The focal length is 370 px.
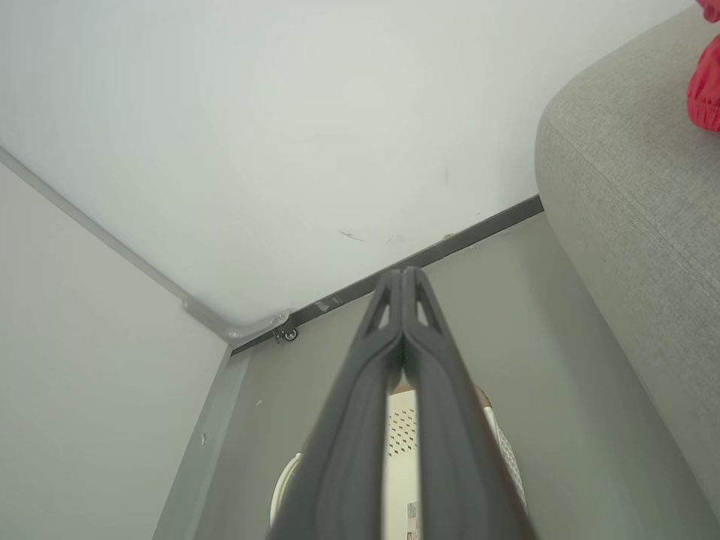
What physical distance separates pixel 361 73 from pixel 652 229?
578mm

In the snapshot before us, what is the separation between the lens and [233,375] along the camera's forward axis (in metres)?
1.06

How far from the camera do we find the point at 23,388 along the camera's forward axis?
26.19 inches

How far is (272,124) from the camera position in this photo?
0.76 metres

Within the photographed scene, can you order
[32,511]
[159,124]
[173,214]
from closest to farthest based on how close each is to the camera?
[32,511] → [159,124] → [173,214]

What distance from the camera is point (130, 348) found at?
0.86 metres

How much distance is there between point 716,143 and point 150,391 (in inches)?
39.82

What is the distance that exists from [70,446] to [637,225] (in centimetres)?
92.0

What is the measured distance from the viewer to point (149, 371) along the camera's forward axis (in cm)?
87.0

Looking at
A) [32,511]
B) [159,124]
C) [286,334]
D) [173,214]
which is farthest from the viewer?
[286,334]

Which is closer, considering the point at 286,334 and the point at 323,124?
the point at 323,124

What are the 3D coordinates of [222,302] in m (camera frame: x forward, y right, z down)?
(1.090, -0.396, 0.095)

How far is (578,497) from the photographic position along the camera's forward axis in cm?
42.9

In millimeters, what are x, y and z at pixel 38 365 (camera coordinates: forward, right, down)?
(704, -604, 180)

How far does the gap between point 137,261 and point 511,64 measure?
0.97m

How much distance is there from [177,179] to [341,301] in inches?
19.23

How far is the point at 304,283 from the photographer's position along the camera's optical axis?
101.9 centimetres

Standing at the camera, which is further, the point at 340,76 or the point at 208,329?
the point at 208,329

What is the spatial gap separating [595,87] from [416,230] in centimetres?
53.6

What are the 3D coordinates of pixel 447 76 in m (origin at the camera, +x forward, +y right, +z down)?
(0.668, 0.156, -0.344)

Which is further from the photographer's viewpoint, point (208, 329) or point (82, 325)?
point (208, 329)

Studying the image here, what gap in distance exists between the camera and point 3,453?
594 mm

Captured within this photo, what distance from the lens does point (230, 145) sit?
793 millimetres
